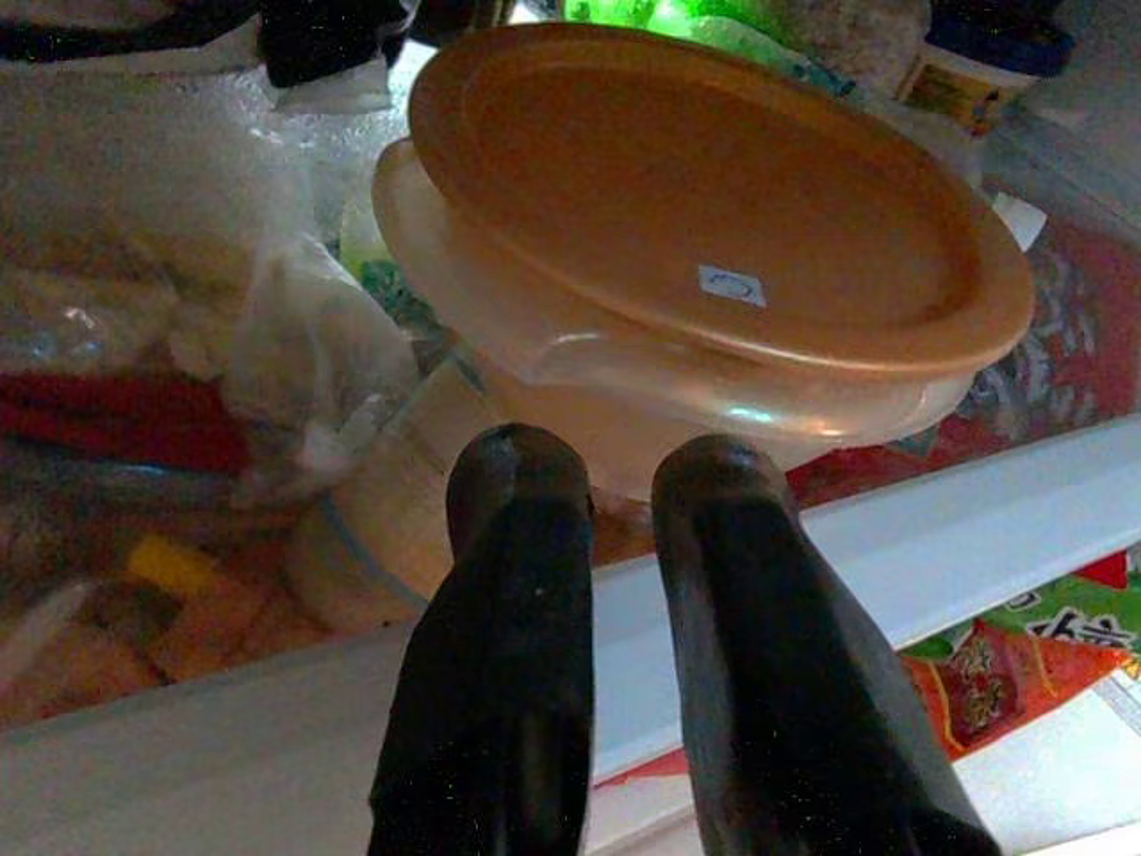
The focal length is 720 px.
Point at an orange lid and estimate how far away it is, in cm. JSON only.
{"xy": [680, 186], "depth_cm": 16.5}
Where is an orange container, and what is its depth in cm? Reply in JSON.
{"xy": [671, 248], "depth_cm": 13.7}
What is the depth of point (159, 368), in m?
0.304
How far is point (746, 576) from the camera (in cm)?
6.9
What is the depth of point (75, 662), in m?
0.255
